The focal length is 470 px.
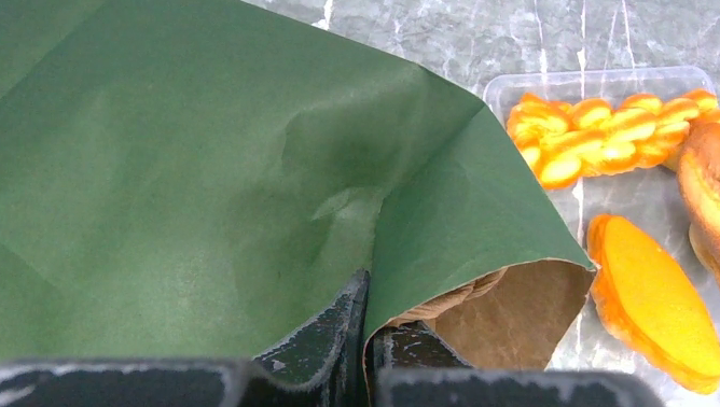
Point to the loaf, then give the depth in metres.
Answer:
(607, 136), 0.351 metres

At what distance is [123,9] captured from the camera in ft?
0.949

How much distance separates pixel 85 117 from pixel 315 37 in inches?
5.21

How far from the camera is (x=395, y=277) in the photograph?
12.0 centimetres

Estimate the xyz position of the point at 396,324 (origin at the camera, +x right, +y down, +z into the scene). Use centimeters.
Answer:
(0.8, 2.6, 9.8)

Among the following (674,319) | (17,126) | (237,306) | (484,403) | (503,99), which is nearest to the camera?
(484,403)

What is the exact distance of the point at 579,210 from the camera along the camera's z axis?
0.368 metres

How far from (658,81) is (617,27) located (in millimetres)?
63

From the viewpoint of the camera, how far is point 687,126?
36.9 cm

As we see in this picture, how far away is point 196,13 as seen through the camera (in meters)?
0.285

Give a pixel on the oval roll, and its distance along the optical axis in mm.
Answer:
[655,303], 306 mm

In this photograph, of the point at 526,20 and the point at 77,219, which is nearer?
the point at 77,219

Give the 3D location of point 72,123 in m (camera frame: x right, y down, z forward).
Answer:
(-0.154, -0.043, 0.263)

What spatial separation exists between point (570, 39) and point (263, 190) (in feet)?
1.020

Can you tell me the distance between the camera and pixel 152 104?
26.4 centimetres

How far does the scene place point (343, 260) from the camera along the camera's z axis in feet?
0.792

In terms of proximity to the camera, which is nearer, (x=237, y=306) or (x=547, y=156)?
(x=237, y=306)

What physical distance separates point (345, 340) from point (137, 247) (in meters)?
0.195

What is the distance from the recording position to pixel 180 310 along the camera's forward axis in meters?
0.239
